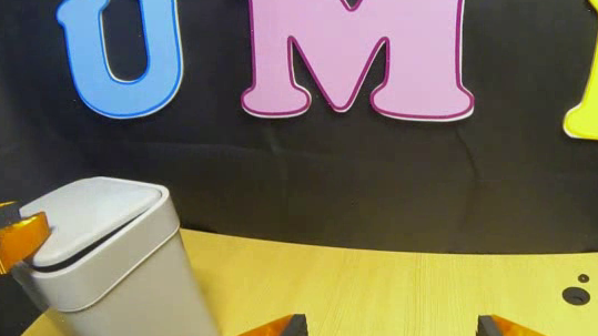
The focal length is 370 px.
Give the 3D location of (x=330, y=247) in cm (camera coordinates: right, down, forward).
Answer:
(5.7, 17.5, 66.4)

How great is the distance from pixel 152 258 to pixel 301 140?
0.29 metres

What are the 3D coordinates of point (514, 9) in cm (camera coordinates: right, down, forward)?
(25.8, -23.9, 34.3)

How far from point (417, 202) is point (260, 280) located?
1.043ft

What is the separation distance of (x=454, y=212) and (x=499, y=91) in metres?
0.24

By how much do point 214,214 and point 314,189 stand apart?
229mm

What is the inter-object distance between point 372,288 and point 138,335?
0.38m

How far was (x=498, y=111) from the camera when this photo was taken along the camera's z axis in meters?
0.42

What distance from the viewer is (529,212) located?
48.6 cm

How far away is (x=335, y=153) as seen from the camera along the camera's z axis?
0.53m

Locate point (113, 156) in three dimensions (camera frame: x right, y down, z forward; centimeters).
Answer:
(-39.2, -2.9, 66.0)

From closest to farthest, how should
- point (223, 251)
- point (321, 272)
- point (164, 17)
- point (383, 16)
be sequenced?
point (383, 16) → point (164, 17) → point (321, 272) → point (223, 251)

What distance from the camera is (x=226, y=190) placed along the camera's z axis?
63.4cm

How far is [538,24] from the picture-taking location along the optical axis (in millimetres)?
341

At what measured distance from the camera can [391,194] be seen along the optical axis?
54.4cm

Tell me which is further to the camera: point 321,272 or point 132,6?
point 321,272

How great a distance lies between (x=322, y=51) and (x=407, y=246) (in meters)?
0.41

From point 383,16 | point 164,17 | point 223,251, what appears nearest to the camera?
point 383,16

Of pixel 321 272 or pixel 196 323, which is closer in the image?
pixel 196 323

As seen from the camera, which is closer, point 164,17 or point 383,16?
point 383,16

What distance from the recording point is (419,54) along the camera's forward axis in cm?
41.1

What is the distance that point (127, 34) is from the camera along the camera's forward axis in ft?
1.66

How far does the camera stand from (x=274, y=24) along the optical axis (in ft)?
1.45
